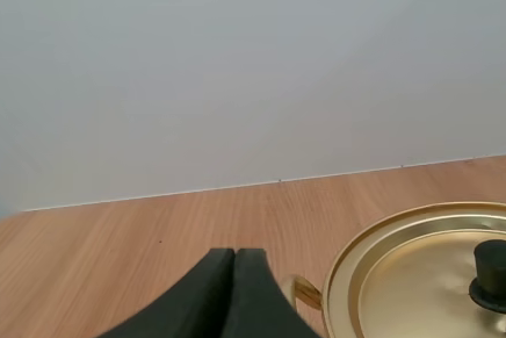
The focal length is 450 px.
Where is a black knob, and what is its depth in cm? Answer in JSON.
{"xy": [498, 289], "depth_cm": 20.6}
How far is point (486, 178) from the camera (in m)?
0.464
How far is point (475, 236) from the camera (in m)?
0.276
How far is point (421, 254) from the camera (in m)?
0.262
